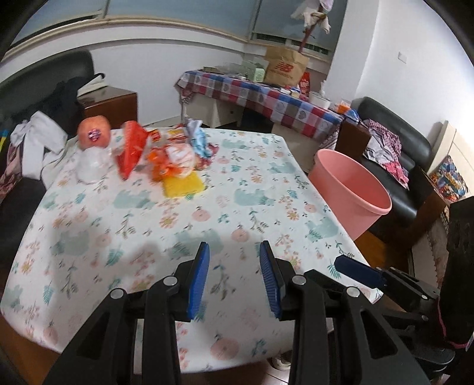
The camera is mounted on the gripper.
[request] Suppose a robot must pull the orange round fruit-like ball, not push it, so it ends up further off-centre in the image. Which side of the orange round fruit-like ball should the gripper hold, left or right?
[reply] Left
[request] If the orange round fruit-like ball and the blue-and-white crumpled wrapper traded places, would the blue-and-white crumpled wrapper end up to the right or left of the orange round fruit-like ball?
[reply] Left
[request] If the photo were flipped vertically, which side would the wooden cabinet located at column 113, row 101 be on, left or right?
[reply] Left
